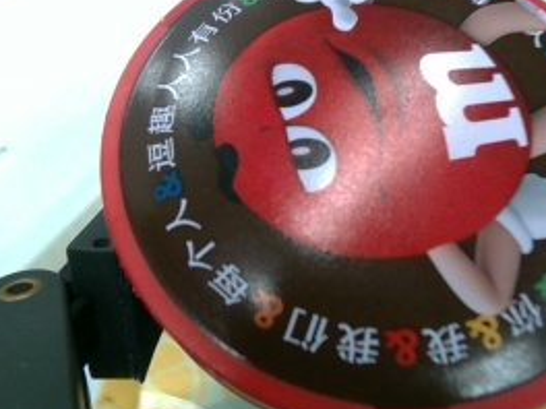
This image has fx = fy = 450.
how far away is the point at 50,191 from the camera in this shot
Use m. 0.229 m
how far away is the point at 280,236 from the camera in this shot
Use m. 0.065 m
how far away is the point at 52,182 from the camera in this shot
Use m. 0.231 m
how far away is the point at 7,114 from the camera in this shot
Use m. 0.244 m
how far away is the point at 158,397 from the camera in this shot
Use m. 0.196 m
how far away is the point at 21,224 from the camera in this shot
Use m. 0.220 m
